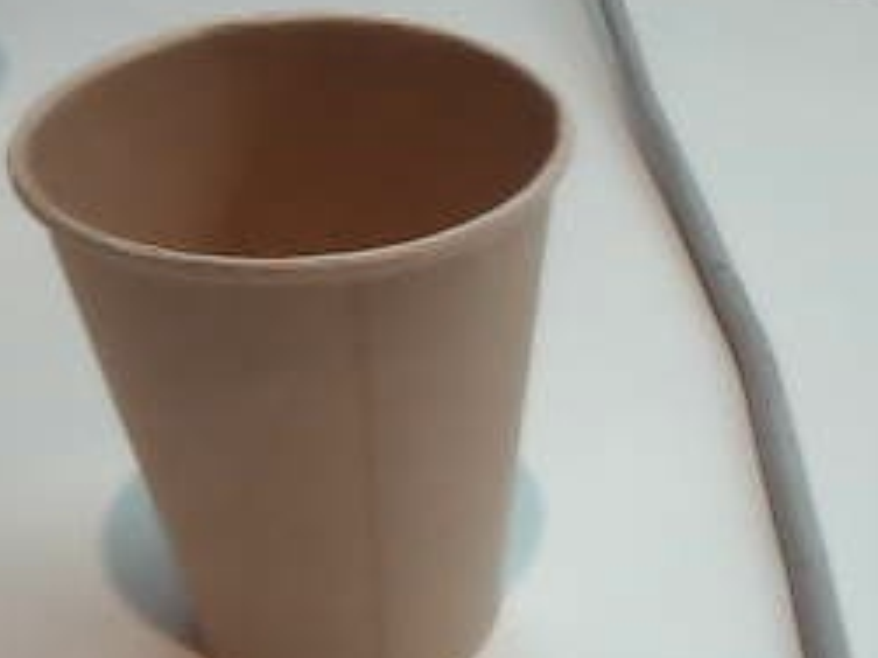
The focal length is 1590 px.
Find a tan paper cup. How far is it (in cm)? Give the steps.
Location: (295, 208)
Edge pixels: (236, 21), (485, 630)
Apparent span = √((485 − 236)² + (630 − 21)²) = 658 px
True span ≈ 10.5 cm
Distance from the camera = focal length × true span ÷ apparent span = 1590 × 10.5 ÷ 658 = 25.4 cm
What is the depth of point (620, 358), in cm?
33.7
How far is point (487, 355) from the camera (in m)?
0.221
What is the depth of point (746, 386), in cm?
32.8
